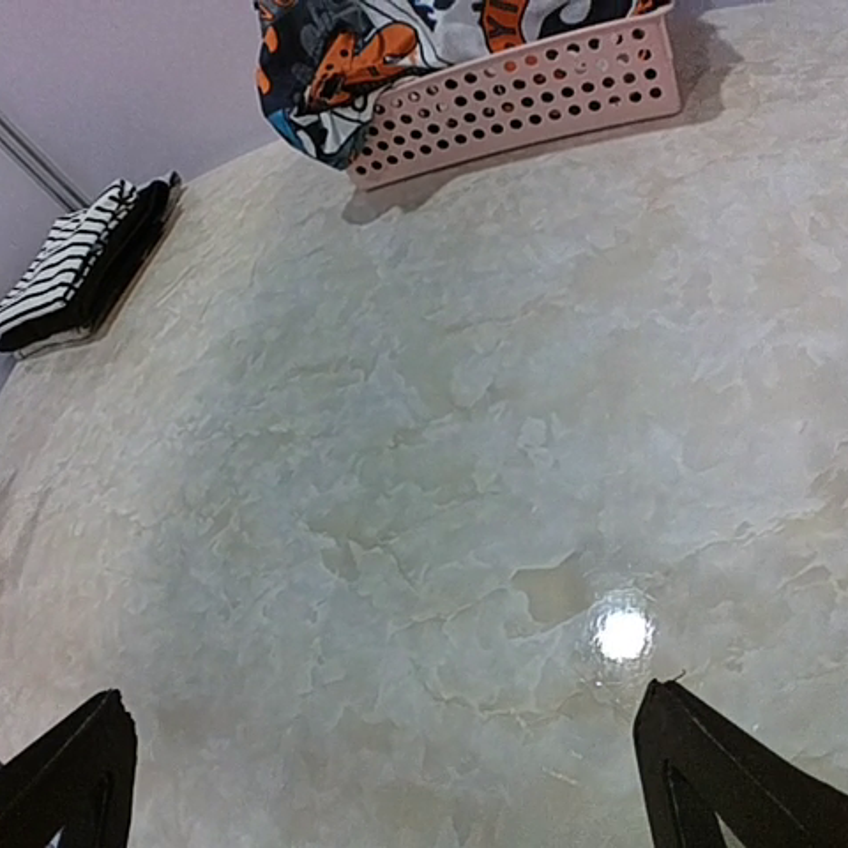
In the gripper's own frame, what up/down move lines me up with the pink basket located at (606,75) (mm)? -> 155 millimeters up
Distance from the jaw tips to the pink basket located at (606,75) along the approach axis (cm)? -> 33.6 centimeters
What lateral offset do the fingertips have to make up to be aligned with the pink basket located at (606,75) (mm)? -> 151 millimeters right
